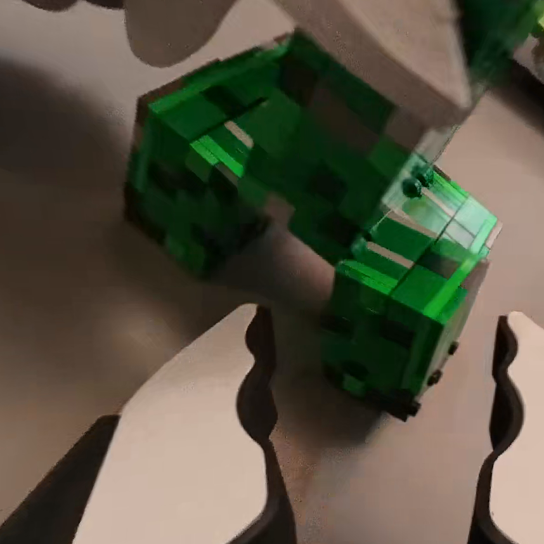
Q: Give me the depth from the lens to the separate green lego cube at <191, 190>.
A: I'd say 0.152 meters.
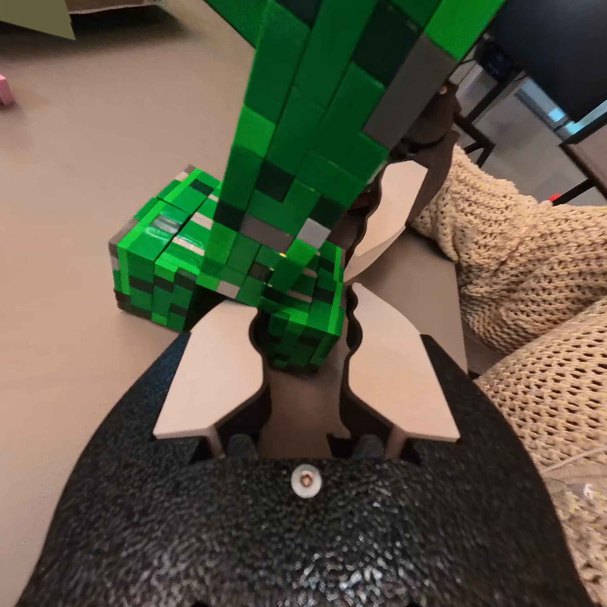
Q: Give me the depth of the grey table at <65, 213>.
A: I'd say 0.140 meters.
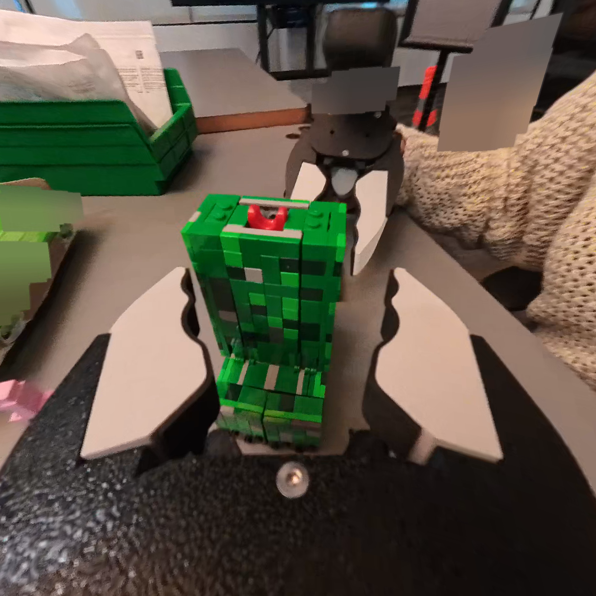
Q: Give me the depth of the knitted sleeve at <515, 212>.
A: I'd say 0.354 meters.
